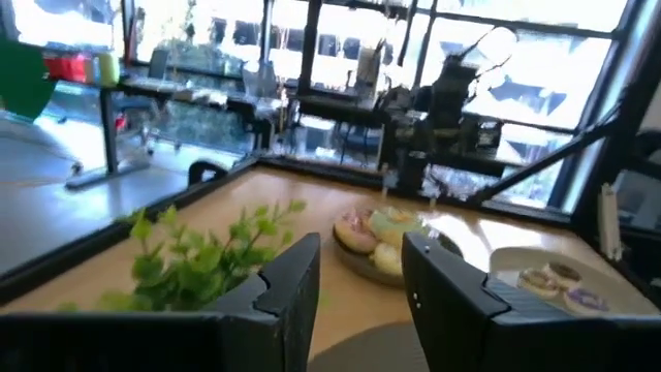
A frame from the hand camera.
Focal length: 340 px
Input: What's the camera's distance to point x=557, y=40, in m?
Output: 2.687 metres.
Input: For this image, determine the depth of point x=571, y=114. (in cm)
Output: Point x=571, y=114 sits about 282.5 centimetres away.
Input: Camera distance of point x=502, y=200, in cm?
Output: I'd say 77.7 centimetres.
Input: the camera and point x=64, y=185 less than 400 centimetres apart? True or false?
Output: True
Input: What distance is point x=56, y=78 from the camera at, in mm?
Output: Roughly 2322 millimetres from the viewpoint.
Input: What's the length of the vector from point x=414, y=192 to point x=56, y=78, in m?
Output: Around 2.761 metres, point to point.
